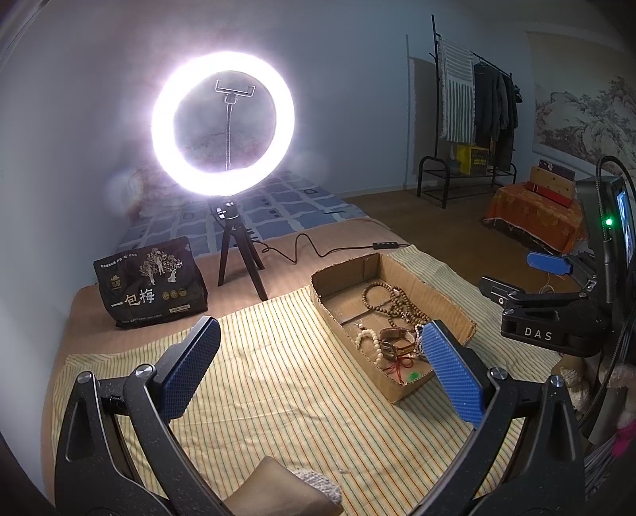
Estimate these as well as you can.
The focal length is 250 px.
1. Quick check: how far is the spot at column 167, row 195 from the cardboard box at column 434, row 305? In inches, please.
46.3in
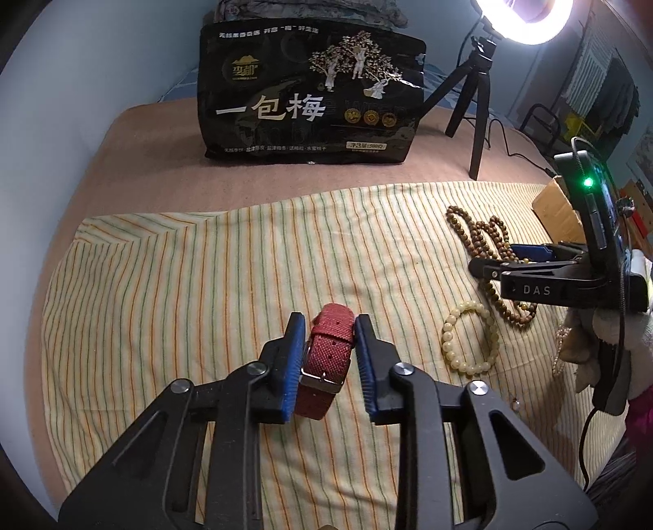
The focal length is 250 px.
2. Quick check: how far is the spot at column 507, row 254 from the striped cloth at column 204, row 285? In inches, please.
11.2in
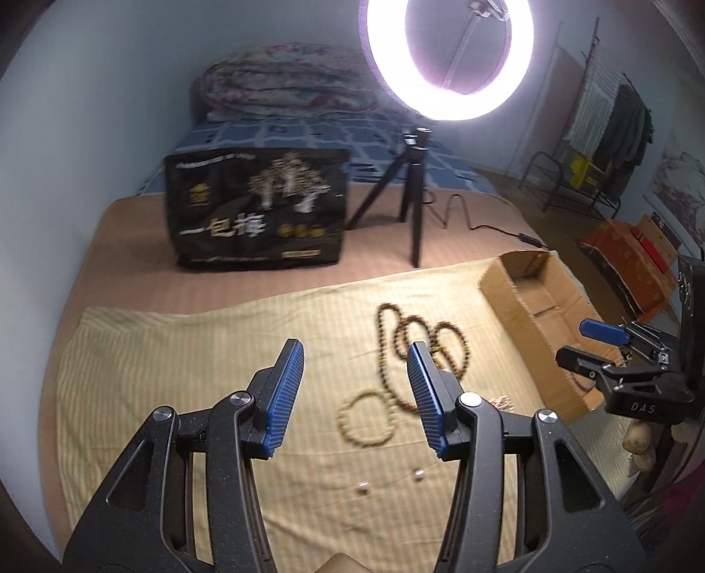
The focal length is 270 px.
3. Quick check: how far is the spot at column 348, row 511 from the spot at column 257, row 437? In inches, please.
7.6in
